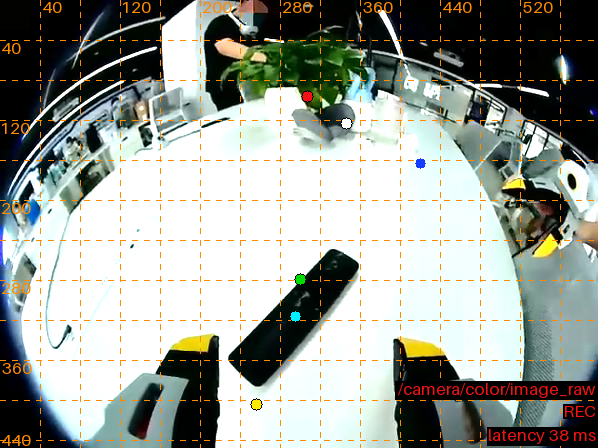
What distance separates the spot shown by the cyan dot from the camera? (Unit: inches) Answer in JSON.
{"result_in": 6.3}
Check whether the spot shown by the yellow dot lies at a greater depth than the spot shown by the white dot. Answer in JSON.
{"result": false}
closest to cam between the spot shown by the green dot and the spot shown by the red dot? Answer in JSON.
{"result": "spot shown by the green dot"}
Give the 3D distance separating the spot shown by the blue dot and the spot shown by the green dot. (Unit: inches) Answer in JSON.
{"result_in": 16.2}
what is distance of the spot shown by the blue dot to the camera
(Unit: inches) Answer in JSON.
{"result_in": 15.7}
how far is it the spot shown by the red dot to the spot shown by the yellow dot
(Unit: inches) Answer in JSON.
{"result_in": 22.6}
